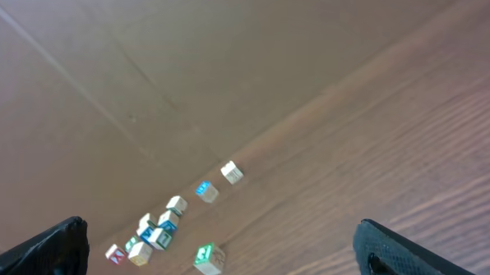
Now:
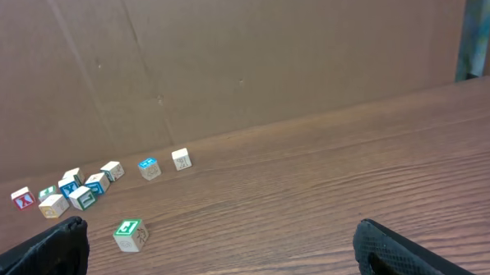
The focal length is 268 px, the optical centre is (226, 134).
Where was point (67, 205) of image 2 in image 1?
[150, 250]
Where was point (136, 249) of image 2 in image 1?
[218, 271]
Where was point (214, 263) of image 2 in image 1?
[292, 263]
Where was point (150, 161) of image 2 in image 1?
[204, 185]
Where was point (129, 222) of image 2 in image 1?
[204, 249]
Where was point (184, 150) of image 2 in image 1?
[231, 163]
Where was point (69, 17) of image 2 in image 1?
[92, 89]
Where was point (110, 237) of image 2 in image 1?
[193, 267]
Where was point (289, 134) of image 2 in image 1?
[325, 108]
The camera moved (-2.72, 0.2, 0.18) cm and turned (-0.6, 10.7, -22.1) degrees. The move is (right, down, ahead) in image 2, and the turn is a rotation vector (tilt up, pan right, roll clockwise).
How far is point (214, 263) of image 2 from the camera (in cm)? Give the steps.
Match in image 1: (292, 263)
Lens distortion: small
Without the rotation = (292, 263) rotated by (0.6, -10.7, 22.1) degrees = (190, 264)
Parallax in x = 190 - 214 = -24 px
Pixels from centre = 190 - 226 = -36 px
Depth = (focal length × move right - pixels from centre × move ahead) / parallax = (268 × (-2.72) - (-36) × 0.18) / (-24) = (-728.96 - (-6.48)) / (-24) = -722.48 / (-24) = 30.1 cm
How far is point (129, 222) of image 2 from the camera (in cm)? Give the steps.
Match in image 1: (204, 249)
Lens distortion: small
Without the rotation = (204, 249) rotated by (0.6, -10.7, 22.1) degrees = (110, 224)
Parallax in x = 110 - 129 = -19 px
Pixels from centre = 110 - 226 = -116 px
Depth = (focal length × move right - pixels from centre × move ahead) / parallax = (268 × (-2.72) - (-116) × 0.18) / (-19) = (-728.96 - (-20.88)) / (-19) = -708.08 / (-19) = 37.3 cm
